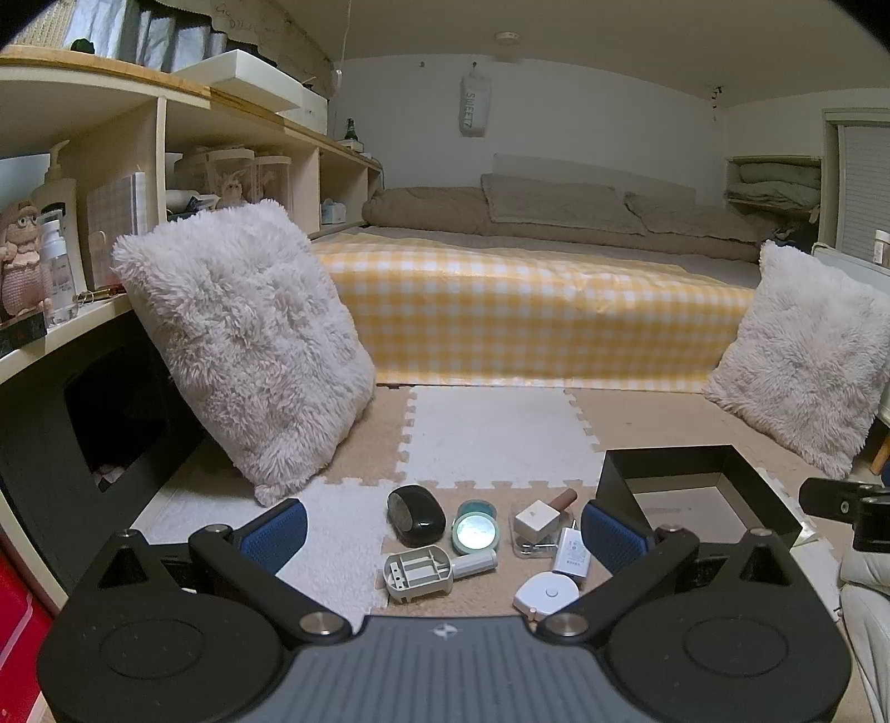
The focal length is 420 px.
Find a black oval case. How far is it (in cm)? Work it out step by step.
Location: (416, 515)
Endpoints: (392, 529), (438, 503)
Size in pixels = √((438 - 392)² + (529 - 503)²) = 53 px
Real size ≈ 5.6 cm
Distance = focal length × real size / size in pixels = 420 × 5.6 / 53 = 44.4 cm
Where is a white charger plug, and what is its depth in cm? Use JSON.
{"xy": [570, 554], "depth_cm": 36.4}
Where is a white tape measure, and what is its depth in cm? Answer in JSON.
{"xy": [548, 593], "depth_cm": 33.9}
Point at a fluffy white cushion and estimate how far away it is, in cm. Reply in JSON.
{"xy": [244, 345], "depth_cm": 42.1}
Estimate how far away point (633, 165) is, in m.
1.77
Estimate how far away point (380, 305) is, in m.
0.68
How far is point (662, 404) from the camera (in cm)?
70.9
